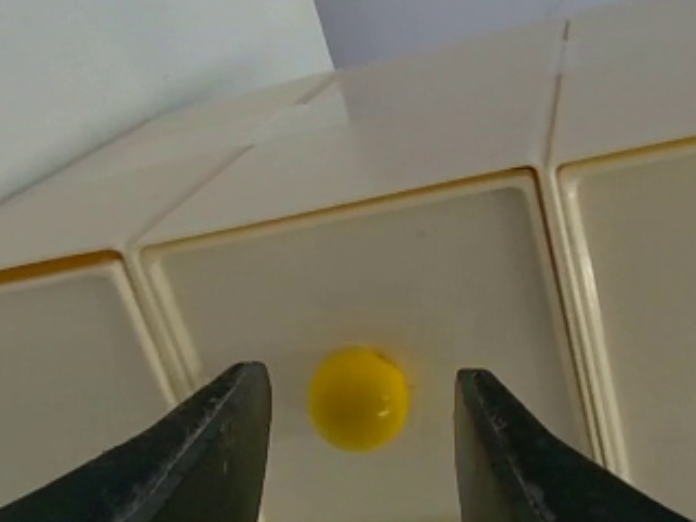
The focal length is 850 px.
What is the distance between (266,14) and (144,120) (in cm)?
15.8

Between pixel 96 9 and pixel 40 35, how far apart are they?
38 millimetres

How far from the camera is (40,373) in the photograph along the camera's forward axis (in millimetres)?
185

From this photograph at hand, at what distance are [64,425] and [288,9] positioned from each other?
357 millimetres

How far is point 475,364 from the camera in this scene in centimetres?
16.0

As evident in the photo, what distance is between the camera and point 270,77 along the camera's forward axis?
0.45 metres

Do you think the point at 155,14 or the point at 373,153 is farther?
the point at 155,14

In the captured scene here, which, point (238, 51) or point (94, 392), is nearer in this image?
point (94, 392)

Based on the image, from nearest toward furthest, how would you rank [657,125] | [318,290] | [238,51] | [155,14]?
[657,125], [318,290], [155,14], [238,51]

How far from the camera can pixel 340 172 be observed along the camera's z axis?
16.2cm

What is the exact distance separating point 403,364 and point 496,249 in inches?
1.21

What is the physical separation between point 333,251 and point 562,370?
4.8cm

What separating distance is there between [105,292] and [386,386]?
5.9cm

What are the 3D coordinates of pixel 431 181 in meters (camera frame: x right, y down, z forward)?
(0.015, -0.014, 0.149)

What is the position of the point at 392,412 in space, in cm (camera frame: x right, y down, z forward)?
(0.9, 2.9, 16.1)

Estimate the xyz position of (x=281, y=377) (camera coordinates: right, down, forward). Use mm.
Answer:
(-13, 24, 172)

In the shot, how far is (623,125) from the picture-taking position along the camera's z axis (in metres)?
0.14

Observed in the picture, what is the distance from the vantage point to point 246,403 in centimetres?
13.0

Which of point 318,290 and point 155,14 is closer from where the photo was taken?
point 318,290

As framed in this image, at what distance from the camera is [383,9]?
23.47 inches

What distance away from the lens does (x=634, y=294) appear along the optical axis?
14.8cm

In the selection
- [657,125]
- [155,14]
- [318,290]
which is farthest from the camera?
[155,14]

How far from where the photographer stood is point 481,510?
4.33 inches
